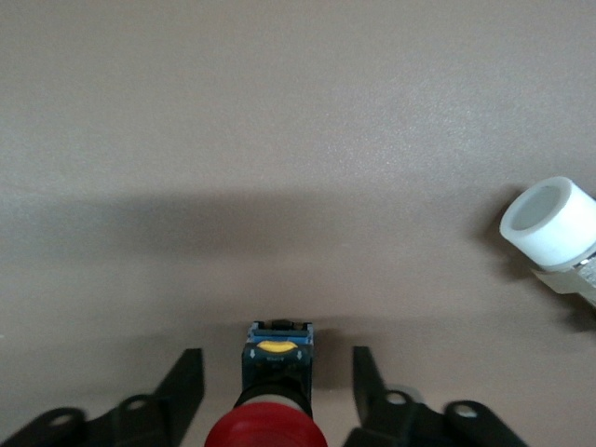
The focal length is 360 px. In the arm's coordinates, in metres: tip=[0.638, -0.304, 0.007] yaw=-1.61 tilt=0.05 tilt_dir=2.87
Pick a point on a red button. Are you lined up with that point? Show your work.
Red button: at (265, 431)
Spot straight below the gripper: (280, 345)
Gap right in the image: about 0.001 m
Gap up in the image: about 0.013 m, after correcting for the viewing angle (in raw pixels, the point is below the landing spot)
Image right, in the arm's axes = (cos(yaw), sin(yaw)) = (cos(-1.61), sin(-1.61)) = (-0.039, -0.999)
Image up, in the arm's axes = (-sin(yaw), cos(yaw)) = (0.999, -0.039)
Move = gap right * image right + gap up * image up = 0.001 * (-0.039, -0.999) + 0.013 * (0.999, -0.039) = (0.013, -0.002) m
New position = tip + move = (0.638, -0.304) + (0.013, -0.002) = (0.651, -0.306) m
Distance to move = sqrt(0.013^2 + (-0.002)^2) = 0.013 m
Lined up (within 0.02 m)? 0.013 < 0.02, so yes
